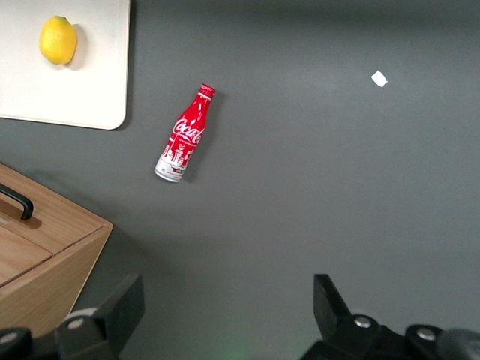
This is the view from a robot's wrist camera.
Input: How wide must the gripper open to fit around the bottle @ (187, 131), in centimeters?
Output: 5.1 cm
Input: What size is the lemon @ (57, 44) along its longest edge, in centimeters?
Output: 8.2 cm
Input: Can you estimate how far the bottle @ (187, 131) is from the lemon @ (57, 44), in centimeters?
Output: 27.2 cm
Input: Report the longest visible dimension of the bottle @ (187, 131). I need it in centimeters.
Output: 18.6 cm
